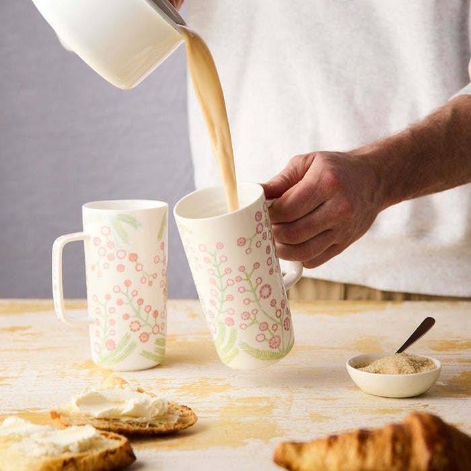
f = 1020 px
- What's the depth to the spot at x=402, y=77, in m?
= 1.209
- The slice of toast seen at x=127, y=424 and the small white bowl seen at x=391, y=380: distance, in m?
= 0.214
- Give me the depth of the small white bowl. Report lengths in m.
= 0.816
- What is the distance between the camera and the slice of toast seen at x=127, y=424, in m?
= 0.761
